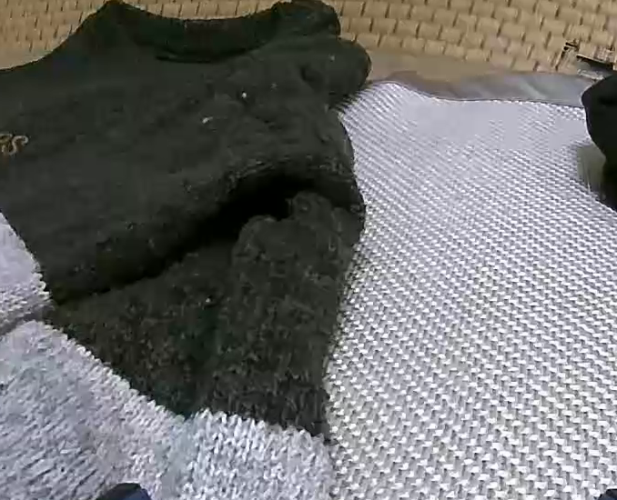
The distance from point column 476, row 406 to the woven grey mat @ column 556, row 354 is 3.5 cm.
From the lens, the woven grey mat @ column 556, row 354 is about 18.2 cm away.
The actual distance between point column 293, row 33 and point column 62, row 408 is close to 33.8 cm.
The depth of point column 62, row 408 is 15.7 cm.
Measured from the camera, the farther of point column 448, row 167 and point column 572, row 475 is point column 448, row 167.
